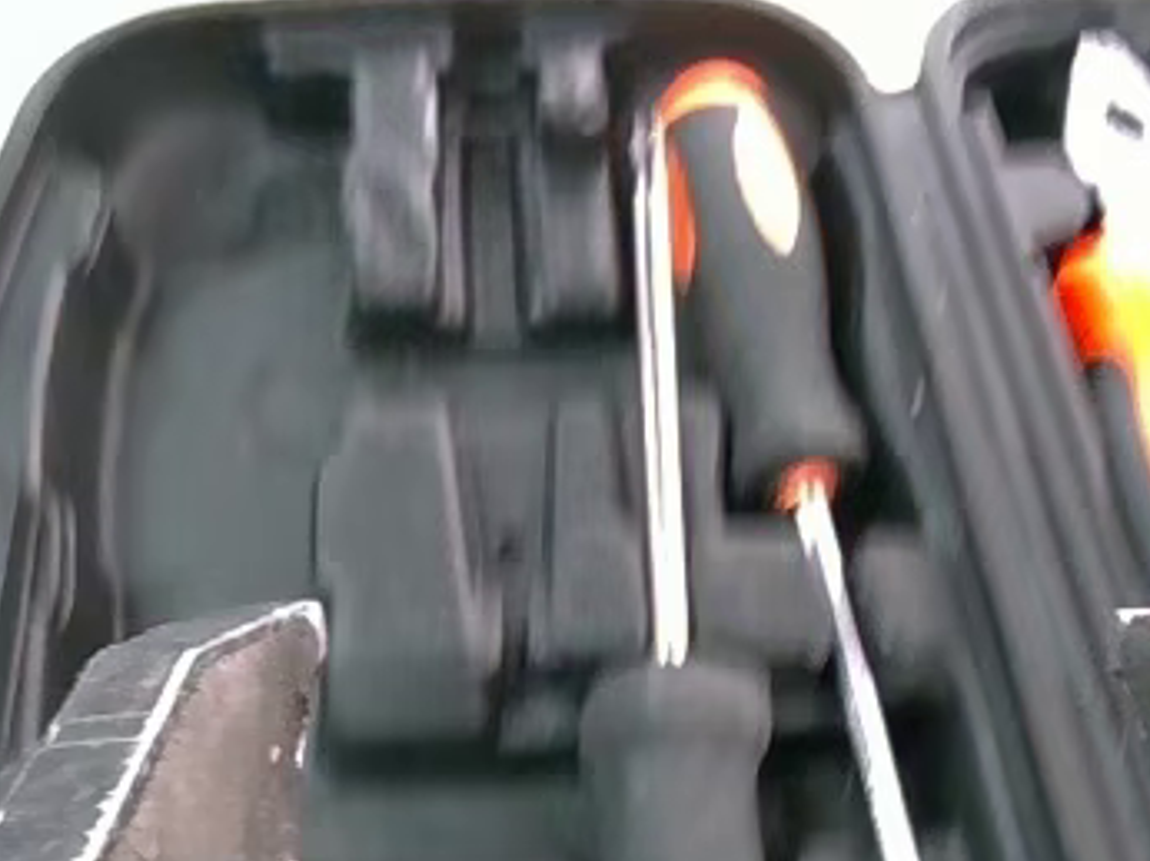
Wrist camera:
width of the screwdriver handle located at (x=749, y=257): 2 centimeters.
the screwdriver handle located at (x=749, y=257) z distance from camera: 20 centimeters.
